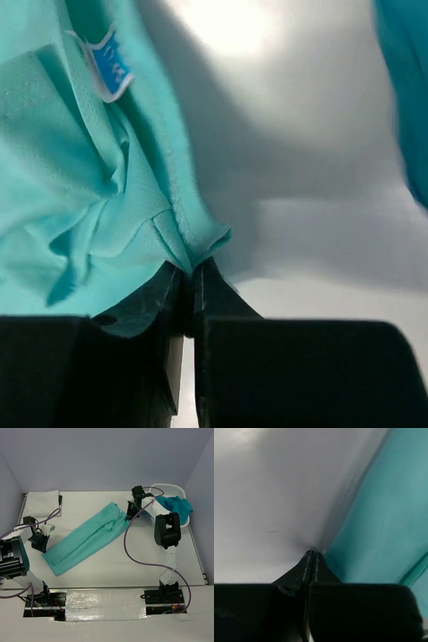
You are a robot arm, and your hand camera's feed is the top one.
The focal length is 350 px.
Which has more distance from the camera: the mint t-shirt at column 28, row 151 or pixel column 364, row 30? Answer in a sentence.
Between the mint t-shirt at column 28, row 151 and pixel column 364, row 30, the one that lies farther from the camera is the mint t-shirt at column 28, row 151.
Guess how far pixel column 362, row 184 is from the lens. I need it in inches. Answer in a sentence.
The estimated depth of pixel column 362, row 184 from the camera is 5.7 in.
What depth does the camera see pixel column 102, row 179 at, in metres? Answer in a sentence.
The camera is separated from pixel column 102, row 179 by 0.150 m.
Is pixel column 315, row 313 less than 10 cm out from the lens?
No.
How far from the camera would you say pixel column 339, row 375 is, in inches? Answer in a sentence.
Seen from the camera, pixel column 339, row 375 lies at a depth of 1.2 in.
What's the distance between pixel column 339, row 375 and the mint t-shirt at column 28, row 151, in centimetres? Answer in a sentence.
The estimated distance from the mint t-shirt at column 28, row 151 to pixel column 339, row 375 is 14.2 cm.
